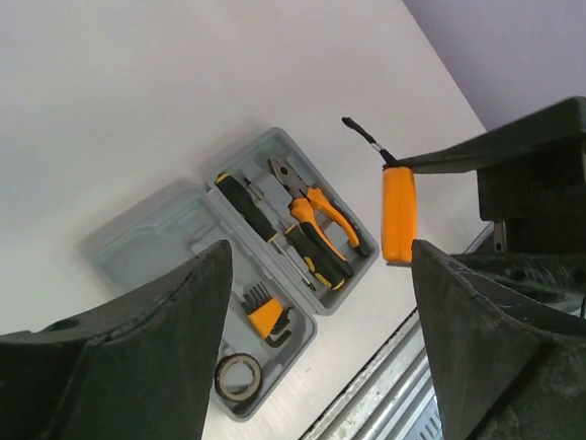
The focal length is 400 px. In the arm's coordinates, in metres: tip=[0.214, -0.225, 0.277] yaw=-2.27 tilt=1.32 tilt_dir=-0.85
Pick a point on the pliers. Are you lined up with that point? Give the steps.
Pliers: pixel (309, 199)
Spot straight below the gripper: (177, 322)
Error right in the picture ≈ 0.124 m
Error up in the picture ≈ 0.143 m
Picture right, in the arm's axes = (cos(yaw), sin(yaw)) = (cos(-2.27), sin(-2.27)) = (-0.644, -0.765)
Picture up, in the arm's axes = (-sin(yaw), cos(yaw)) = (0.765, -0.644)
Move = error right * picture right + error up * picture up = 0.124 * (-0.644, -0.765) + 0.143 * (0.765, -0.644) = (0.030, -0.187) m
Goal = tip + move = (0.214, -0.225) + (0.030, -0.187) = (0.244, -0.412) m
Length of the move = sqrt(0.030^2 + (-0.187)^2) = 0.189 m
Lined up (within 0.02 m)? 0.189 >= 0.02, so no
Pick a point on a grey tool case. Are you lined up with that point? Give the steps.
Grey tool case: pixel (178, 222)
Spot straight below the gripper: (177, 322)
Error right in the picture ≈ -0.013 m
Error up in the picture ≈ 0.093 m
Picture right, in the arm's axes = (cos(yaw), sin(yaw)) = (cos(-2.27), sin(-2.27)) = (-0.644, -0.765)
Picture up, in the arm's axes = (-sin(yaw), cos(yaw)) = (0.765, -0.644)
Move = error right * picture right + error up * picture up = -0.013 * (-0.644, -0.765) + 0.093 * (0.765, -0.644) = (0.080, -0.050) m
Goal = tip + move = (0.214, -0.225) + (0.080, -0.050) = (0.294, -0.275) m
Length of the move = sqrt(0.080^2 + (-0.050)^2) = 0.094 m
Lined up (within 0.02 m)? 0.094 >= 0.02, so no
